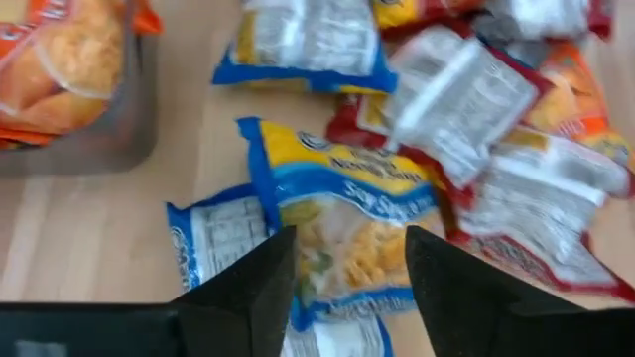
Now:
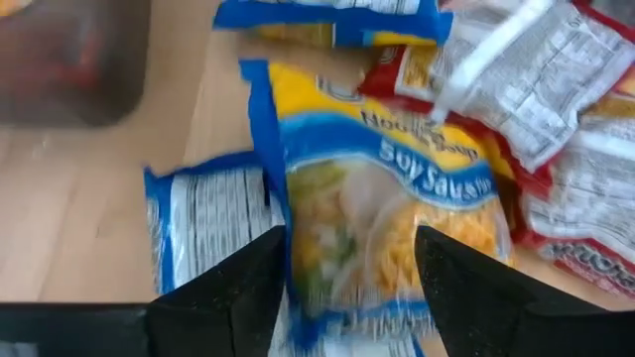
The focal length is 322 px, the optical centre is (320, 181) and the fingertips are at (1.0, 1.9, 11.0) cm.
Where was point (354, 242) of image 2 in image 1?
[330, 257]
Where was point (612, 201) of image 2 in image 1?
[514, 208]
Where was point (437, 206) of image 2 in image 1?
[388, 224]
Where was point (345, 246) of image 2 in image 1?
[324, 261]
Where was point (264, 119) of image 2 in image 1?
[261, 169]
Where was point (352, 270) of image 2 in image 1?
[330, 275]
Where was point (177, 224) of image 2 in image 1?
[199, 245]
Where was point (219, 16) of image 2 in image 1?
[217, 76]
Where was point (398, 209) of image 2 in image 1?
[360, 230]
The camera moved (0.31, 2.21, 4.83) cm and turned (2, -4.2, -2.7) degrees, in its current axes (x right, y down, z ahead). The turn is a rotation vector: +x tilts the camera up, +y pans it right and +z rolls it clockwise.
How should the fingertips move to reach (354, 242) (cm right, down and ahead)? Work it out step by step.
Match in image 1: (330, 257)
Lens distortion: small
Corrected for the turn = (330, 257) rotated by (-2, 4.2, 2.7) degrees = (350, 270)
Shift in y = 270 − 242 = 28 px
Pixels from centre = 270 − 181 = 89 px
Depth = (focal length × move down − pixels from centre × move ahead) / shift = (322 × 2.21 − 89 × 4.83) / 28 = (711.62 − 429.87) / 28 = 281.75 / 28 = 10.1 cm
Right of the camera = (x − centre x) × depth / focal length = (354 − 320) × 10.1 / 322 = 1.1 cm
Down from the camera = (y − centre y) × depth / focal length = (242 − 181) × 10.1 / 322 = 1.9 cm
Offset = (right, down, depth) − fingertips = (1.1, 1.9, 10.1) − (1.0, 1.9, 11.0) = (0.1, 0.0, -0.9) cm
If I closed now, would that point be between the fingertips? yes
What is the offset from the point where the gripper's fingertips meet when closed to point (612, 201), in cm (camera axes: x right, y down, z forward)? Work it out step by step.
Match in image 1: (514, 208)
Lens distortion: small
Corrected for the turn = (514, 208) rotated by (-2, 4.2, 2.7) degrees = (547, 231)
Shift in x = 547 − 612 = -65 px
Pixels from centre = 547 − 320 = 227 px
Depth = (focal length × move right − pixels from centre × move ahead) / shift = (322 × 0.31 − 227 × 4.83) / (-65) = (99.82 − 1096.41) / (-65) = -996.59 / (-65) = 15.3 cm
Right of the camera ≈ 14.1 cm
Down from the camera ≈ 1.0 cm
Offset = (right, down, depth) − fingertips = (14.1, 1.0, 15.3) − (1.0, 1.9, 11.0) = (13.1, -0.9, 4.3) cm
If I closed now, would that point be between the fingertips? no
